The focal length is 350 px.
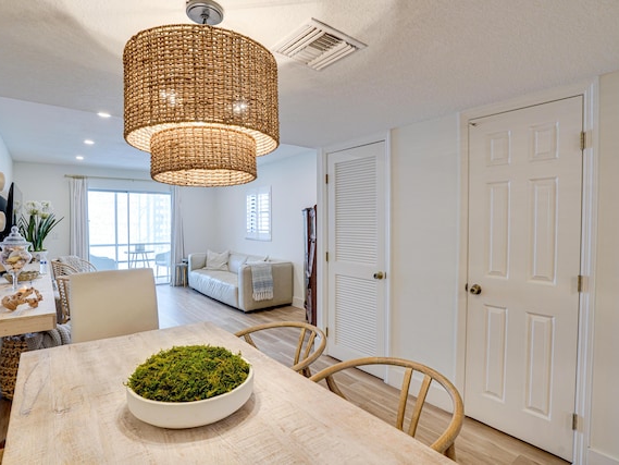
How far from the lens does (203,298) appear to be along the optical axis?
599cm

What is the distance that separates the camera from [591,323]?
1911 millimetres

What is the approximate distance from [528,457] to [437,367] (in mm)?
703

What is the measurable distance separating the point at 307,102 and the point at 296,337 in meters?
2.73

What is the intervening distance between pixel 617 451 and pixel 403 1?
2.40m

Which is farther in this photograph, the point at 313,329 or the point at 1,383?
the point at 1,383

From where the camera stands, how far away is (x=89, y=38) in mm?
1389

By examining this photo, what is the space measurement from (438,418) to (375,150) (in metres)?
2.08

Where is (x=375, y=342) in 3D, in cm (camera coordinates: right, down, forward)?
(57, 96, 303)

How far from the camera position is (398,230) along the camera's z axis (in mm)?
2817

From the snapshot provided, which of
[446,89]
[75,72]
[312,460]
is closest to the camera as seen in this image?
[312,460]

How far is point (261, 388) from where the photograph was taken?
1.26 metres

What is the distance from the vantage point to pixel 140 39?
1.02 m

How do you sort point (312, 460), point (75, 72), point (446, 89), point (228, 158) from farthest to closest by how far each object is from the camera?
point (446, 89)
point (75, 72)
point (228, 158)
point (312, 460)

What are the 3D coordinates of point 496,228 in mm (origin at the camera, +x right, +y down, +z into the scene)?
(1204, -28, 2269)

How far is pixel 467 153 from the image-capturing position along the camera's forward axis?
238cm

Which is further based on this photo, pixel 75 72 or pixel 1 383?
pixel 1 383

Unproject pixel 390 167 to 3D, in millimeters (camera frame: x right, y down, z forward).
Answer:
(649, -530, 2826)

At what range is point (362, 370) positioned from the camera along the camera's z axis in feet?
10.5

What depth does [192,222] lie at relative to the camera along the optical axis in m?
7.52

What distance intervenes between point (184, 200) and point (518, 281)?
6612 millimetres

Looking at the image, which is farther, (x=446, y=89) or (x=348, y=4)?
(x=446, y=89)

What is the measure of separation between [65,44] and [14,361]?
2342mm
